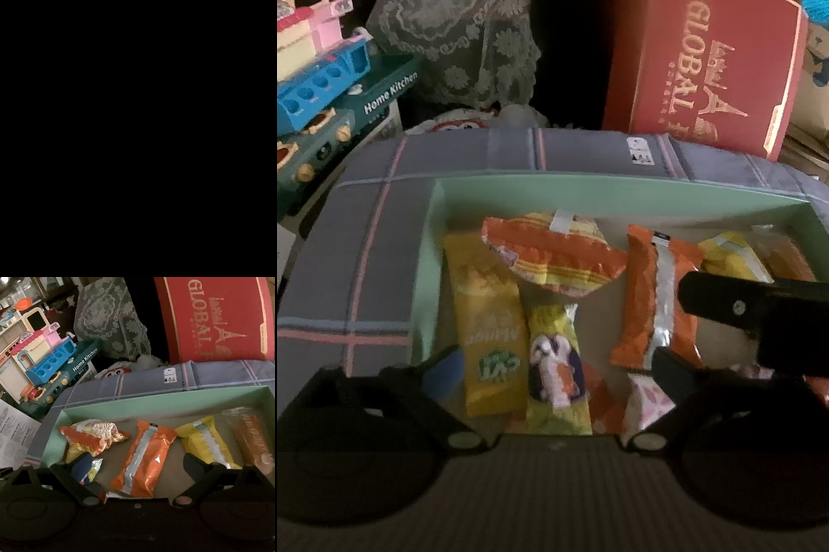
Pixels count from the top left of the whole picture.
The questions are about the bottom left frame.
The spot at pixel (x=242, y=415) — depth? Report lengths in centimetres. 20.0 cm
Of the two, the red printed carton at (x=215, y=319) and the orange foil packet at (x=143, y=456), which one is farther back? the red printed carton
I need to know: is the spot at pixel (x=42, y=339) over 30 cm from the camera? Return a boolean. true
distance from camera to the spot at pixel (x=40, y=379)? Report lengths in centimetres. 59.0 cm
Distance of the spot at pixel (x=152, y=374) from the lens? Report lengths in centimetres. 36.2 cm
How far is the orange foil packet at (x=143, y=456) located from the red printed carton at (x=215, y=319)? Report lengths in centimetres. 39.2 cm
